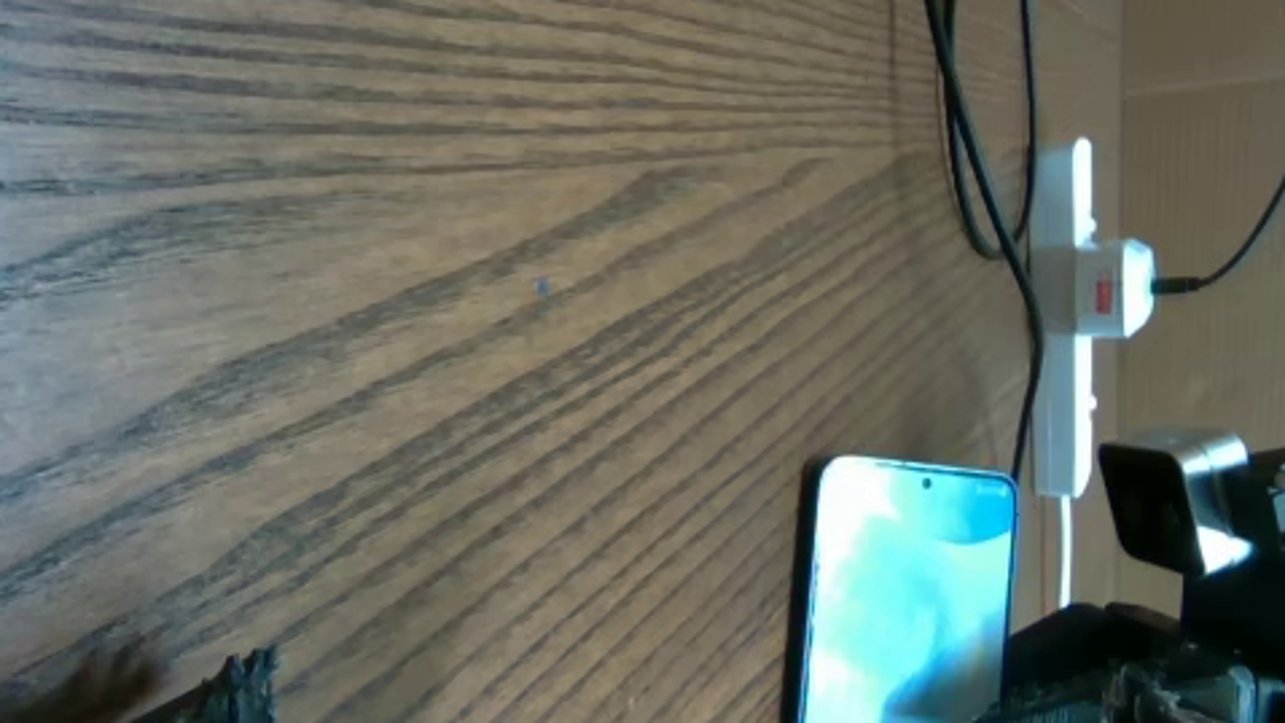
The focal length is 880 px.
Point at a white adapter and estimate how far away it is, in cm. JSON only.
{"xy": [1092, 278], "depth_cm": 46.1}
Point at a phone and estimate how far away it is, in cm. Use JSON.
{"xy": [901, 587], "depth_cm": 26.0}
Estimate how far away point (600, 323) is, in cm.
16.9
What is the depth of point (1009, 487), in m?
0.28
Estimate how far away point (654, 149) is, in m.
0.18
